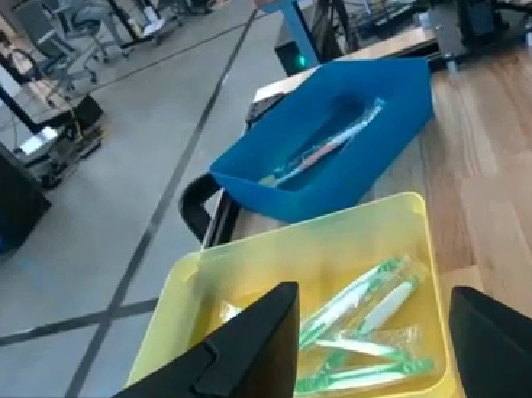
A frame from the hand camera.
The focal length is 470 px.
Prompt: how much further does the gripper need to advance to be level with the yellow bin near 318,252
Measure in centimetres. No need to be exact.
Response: 32 centimetres.

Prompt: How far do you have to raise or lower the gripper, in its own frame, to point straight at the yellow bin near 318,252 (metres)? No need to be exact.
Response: 0.12 metres down.

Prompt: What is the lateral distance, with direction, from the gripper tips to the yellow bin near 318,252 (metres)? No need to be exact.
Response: 0.03 metres left.

